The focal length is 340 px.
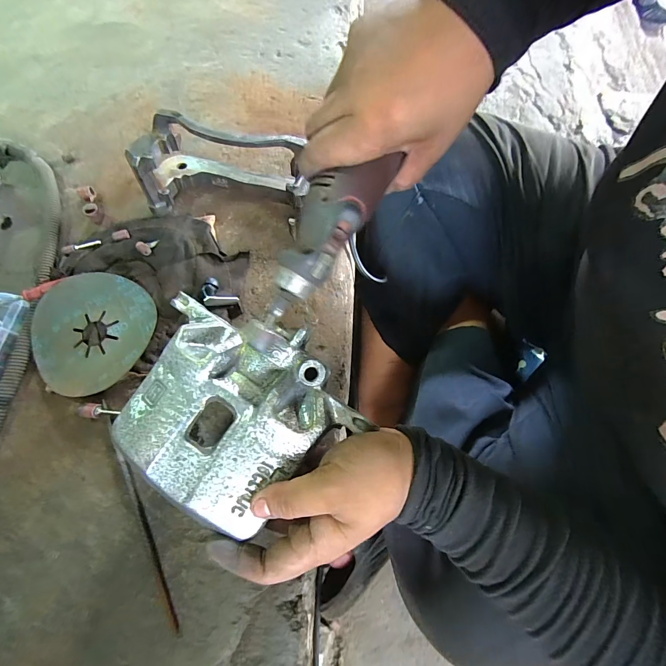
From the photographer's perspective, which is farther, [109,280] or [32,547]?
[109,280]

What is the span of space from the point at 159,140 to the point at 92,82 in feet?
0.731

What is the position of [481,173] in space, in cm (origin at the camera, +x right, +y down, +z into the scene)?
(15.7, -16.9, 36.0)

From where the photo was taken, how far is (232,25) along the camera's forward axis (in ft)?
1.516

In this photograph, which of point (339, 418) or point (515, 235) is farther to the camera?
point (515, 235)

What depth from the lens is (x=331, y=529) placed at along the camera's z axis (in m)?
0.192

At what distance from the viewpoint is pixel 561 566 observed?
190 mm

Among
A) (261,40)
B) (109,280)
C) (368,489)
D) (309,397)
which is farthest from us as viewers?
(261,40)

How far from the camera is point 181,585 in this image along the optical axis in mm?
246

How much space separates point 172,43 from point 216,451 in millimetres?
538

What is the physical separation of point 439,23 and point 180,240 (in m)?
0.270

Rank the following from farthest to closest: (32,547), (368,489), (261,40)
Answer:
(261,40)
(32,547)
(368,489)

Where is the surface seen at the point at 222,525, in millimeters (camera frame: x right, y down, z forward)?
(-67, 117, 207)

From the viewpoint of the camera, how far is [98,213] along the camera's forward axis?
0.356m

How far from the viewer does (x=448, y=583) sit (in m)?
0.250

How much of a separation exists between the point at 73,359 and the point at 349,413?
9.97 inches

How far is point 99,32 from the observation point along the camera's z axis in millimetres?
467

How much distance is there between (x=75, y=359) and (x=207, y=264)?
14.2 centimetres

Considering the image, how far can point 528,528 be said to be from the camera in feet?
0.644

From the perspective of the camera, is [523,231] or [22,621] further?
[523,231]

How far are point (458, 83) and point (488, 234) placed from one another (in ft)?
0.777

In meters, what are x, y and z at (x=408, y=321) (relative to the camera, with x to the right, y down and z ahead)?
(0.095, -0.014, 0.432)

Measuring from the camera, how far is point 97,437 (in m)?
0.283
